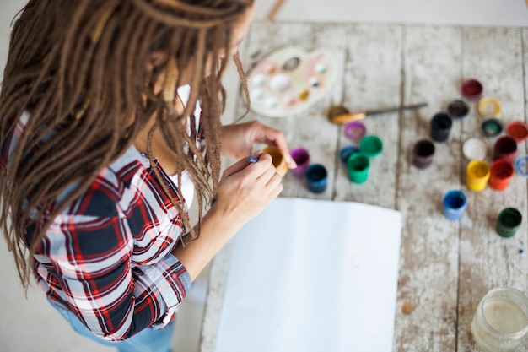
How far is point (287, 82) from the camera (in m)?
1.519
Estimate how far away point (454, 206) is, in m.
1.271
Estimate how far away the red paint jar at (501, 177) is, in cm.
129.6
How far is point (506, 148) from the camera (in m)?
1.327
